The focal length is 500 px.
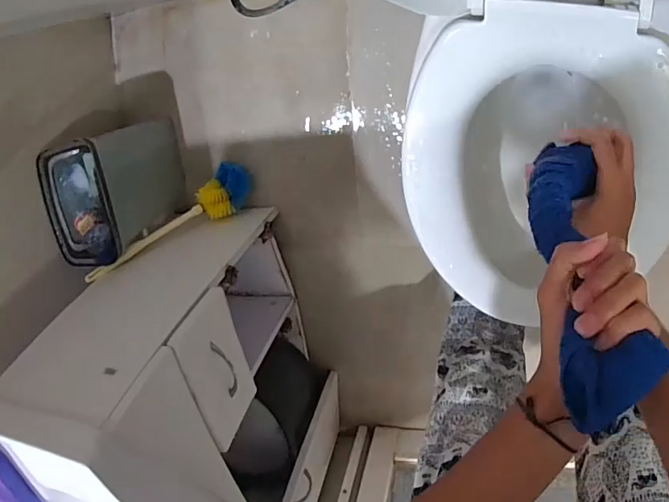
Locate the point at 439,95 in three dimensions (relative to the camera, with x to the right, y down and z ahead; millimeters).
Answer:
(111, -173, 528)

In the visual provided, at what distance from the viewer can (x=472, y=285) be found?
618 mm

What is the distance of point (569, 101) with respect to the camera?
0.65 metres

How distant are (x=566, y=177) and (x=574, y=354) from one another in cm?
16.3

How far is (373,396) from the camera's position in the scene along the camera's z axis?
1.27 m

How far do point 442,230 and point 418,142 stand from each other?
0.11 meters

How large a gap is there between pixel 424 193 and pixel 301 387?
2.258 ft

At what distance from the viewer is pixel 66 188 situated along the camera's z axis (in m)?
0.93

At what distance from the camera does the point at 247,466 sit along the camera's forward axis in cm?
91.4

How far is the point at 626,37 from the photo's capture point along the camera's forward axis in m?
0.42

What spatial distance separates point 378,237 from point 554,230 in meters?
0.73

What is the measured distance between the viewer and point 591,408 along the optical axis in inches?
10.30

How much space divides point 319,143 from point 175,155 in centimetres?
36.4

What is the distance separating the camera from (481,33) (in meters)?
0.48

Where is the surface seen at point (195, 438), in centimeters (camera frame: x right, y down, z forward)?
(-21.8, 26.4, 67.5)

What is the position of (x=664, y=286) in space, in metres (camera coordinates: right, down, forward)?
(0.731, 0.082, 0.936)

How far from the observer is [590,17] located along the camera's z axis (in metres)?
0.43
